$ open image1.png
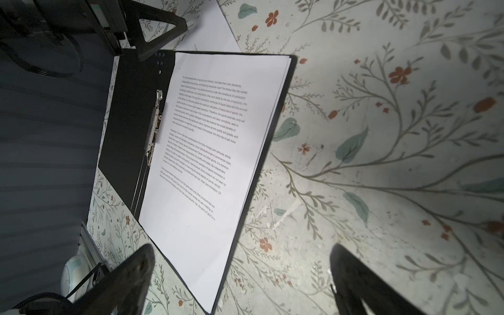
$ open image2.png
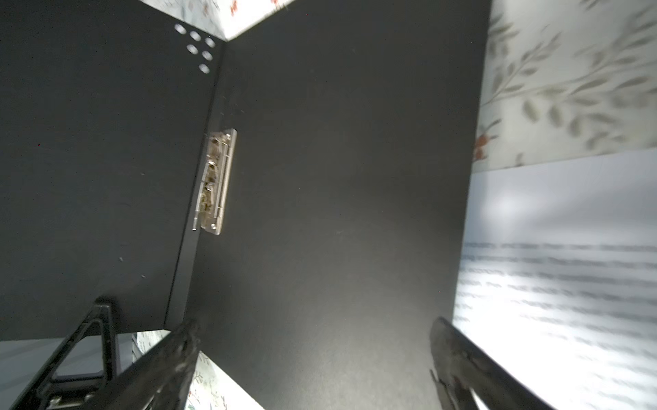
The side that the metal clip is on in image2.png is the left.
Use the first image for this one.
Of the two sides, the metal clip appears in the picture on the left.
